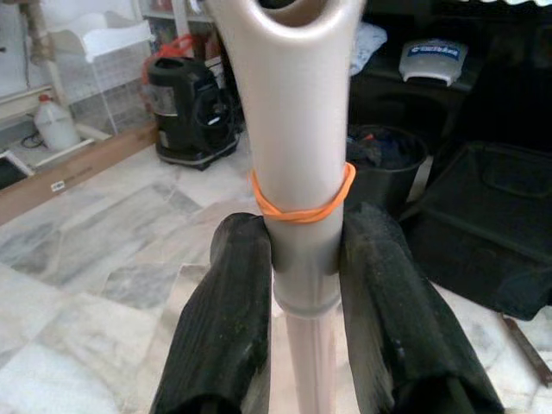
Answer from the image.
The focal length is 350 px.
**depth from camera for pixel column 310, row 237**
8.4 cm

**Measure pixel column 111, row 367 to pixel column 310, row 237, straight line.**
94.4 cm

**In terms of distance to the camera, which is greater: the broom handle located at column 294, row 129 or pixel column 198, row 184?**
Pixel column 198, row 184

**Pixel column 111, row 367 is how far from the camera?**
84.1 cm

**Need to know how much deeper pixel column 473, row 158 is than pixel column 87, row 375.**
24.6 cm

